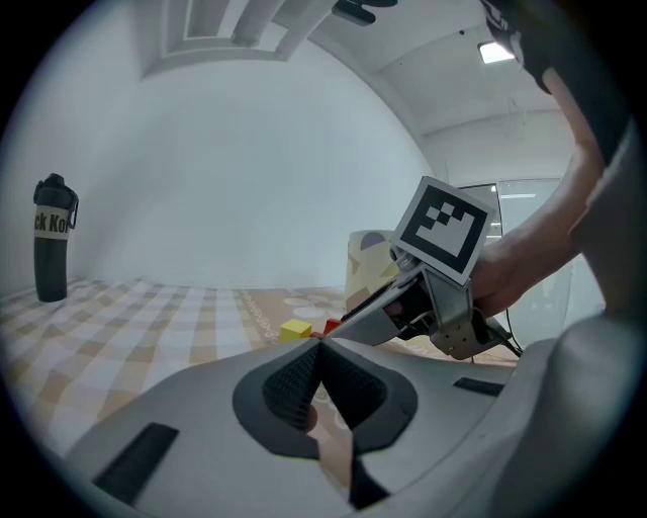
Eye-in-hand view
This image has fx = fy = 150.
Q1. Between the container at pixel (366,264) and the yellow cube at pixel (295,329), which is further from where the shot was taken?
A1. container

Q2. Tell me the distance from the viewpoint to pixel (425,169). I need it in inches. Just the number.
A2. 67.7

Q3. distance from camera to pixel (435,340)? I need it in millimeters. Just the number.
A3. 113

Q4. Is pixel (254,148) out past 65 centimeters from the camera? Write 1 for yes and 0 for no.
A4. 0

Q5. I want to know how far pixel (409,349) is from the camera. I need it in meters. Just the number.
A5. 0.183

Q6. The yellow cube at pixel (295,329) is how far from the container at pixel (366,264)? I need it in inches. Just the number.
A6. 7.9

